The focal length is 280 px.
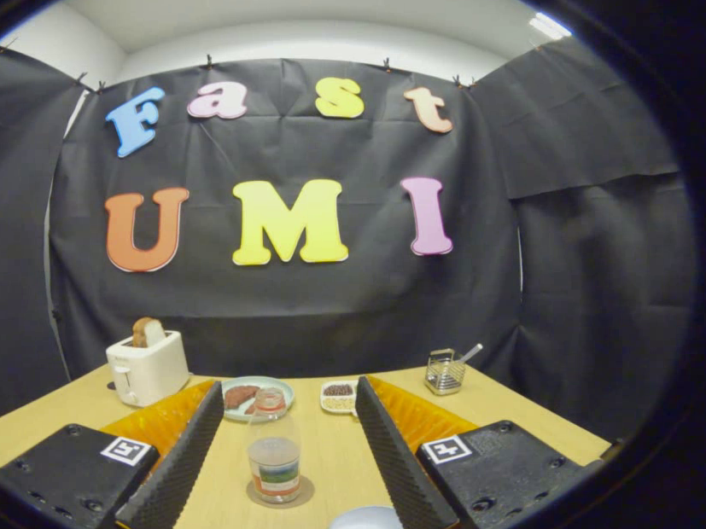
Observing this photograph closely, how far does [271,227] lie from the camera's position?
799 millimetres

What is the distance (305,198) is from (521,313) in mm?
957

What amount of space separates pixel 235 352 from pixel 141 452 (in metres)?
0.765

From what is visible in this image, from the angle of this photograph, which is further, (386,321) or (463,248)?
(463,248)

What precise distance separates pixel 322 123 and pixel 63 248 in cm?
106.7

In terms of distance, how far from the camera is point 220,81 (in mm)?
806

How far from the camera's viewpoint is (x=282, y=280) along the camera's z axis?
782mm

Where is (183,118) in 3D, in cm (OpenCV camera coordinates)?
(-57.6, -64.1, 75.6)

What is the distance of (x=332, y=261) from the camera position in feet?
2.714

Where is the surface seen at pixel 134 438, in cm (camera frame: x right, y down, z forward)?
(-7.3, 7.2, 5.7)

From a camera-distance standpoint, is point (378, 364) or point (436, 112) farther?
point (436, 112)

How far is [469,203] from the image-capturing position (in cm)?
98.2

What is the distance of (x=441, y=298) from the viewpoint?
0.907m

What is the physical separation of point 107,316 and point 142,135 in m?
0.765

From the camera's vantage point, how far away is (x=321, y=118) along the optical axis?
2.938 ft

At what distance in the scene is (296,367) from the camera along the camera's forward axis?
764 millimetres

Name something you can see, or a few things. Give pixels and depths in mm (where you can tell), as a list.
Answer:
- round coaster (305, 492)
- table (332, 462): 317 mm

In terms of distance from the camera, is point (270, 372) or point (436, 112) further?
point (436, 112)
